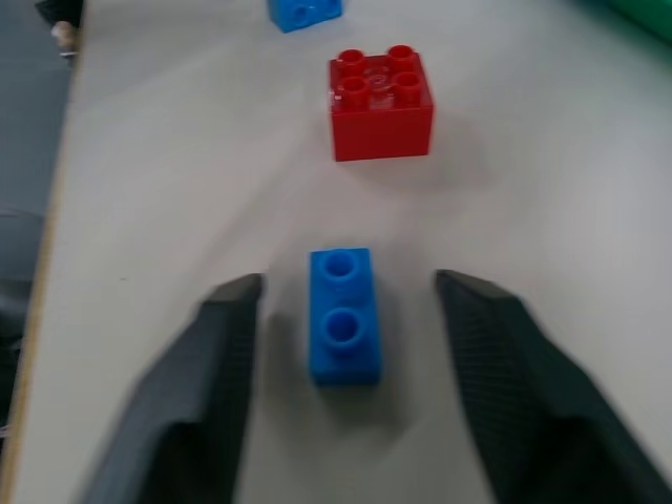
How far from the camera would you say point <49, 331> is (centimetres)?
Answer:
11.2 centimetres
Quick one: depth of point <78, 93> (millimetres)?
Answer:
185 millimetres
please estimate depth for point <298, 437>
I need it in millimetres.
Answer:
91 millimetres
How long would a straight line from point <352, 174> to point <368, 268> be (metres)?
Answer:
0.050 metres
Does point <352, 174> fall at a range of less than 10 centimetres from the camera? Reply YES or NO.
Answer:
NO
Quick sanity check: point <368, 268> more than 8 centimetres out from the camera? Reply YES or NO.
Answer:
YES
